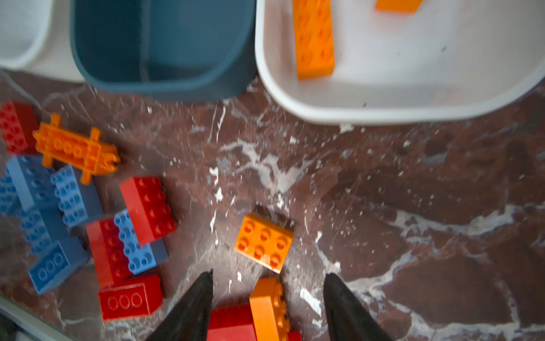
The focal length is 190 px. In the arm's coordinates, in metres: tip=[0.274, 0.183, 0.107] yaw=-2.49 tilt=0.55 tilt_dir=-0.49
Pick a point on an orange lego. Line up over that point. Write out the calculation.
Orange lego: pixel (264, 240)
Where the gripper would land: (285, 234)
Error right in the picture ≈ -0.019 m
Error up in the picture ≈ -0.005 m
Picture right, in the arm's axes = (cos(yaw), sin(yaw)) = (cos(-2.49), sin(-2.49)) = (-0.795, -0.606)
Picture up, in the arm's axes = (-sin(yaw), cos(yaw)) = (0.606, -0.795)
Move = error right · picture right + error up · picture up = -0.019 · (-0.795, -0.606) + (-0.005) · (0.606, -0.795) = (0.012, 0.015) m
Goal = tip + move = (0.274, 0.183) + (0.012, 0.015) = (0.286, 0.198) m
Distance to move = √(0.012² + 0.015²) = 0.019 m
Already lined up (within 0.02 m)? 0.019 < 0.02, so yes
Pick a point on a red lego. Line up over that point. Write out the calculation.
Red lego: pixel (154, 223)
Where the gripper would land: (285, 234)
Error right in the picture ≈ -0.132 m
Error up in the picture ≈ 0.005 m
Picture right, in the arm's axes = (cos(yaw), sin(yaw)) = (cos(-2.49), sin(-2.49)) = (-0.795, -0.606)
Picture up, in the arm's axes = (-sin(yaw), cos(yaw)) = (0.606, -0.795)
Move = error right · picture right + error up · picture up = -0.132 · (-0.795, -0.606) + 0.005 · (0.606, -0.795) = (0.108, 0.076) m
Goal = tip + move = (0.274, 0.183) + (0.108, 0.076) = (0.382, 0.259) m
Distance to move = √(0.108² + 0.076²) = 0.132 m
Already lined up (within 0.02 m)? 0.132 ≥ 0.02, so no
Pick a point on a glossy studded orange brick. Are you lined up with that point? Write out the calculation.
Glossy studded orange brick: pixel (315, 51)
Where the gripper would land: (285, 234)
Error right in the picture ≈ 0.027 m
Error up in the picture ≈ 0.146 m
Picture right, in the arm's axes = (cos(yaw), sin(yaw)) = (cos(-2.49), sin(-2.49)) = (-0.795, -0.606)
Picture up, in the arm's axes = (-sin(yaw), cos(yaw)) = (0.606, -0.795)
Move = error right · picture right + error up · picture up = 0.027 · (-0.795, -0.606) + 0.146 · (0.606, -0.795) = (0.067, -0.132) m
Goal = tip + move = (0.274, 0.183) + (0.067, -0.132) = (0.341, 0.051) m
Distance to move = √(0.067² + (-0.132)²) = 0.148 m
Lined up (within 0.02 m)? 0.148 ≥ 0.02, so no
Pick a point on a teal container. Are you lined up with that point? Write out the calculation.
Teal container: pixel (169, 50)
Where the gripper would land: (285, 234)
Error right in the picture ≈ -0.131 m
Error up in the picture ≈ 0.180 m
Picture right, in the arm's axes = (cos(yaw), sin(yaw)) = (cos(-2.49), sin(-2.49)) = (-0.795, -0.606)
Picture up, in the arm's axes = (-sin(yaw), cos(yaw)) = (0.606, -0.795)
Move = error right · picture right + error up · picture up = -0.131 · (-0.795, -0.606) + 0.180 · (0.606, -0.795) = (0.213, -0.064) m
Goal = tip + move = (0.274, 0.183) + (0.213, -0.064) = (0.487, 0.119) m
Distance to move = √(0.213² + (-0.064)²) = 0.222 m
Lined up (within 0.02 m)? 0.222 ≥ 0.02, so no
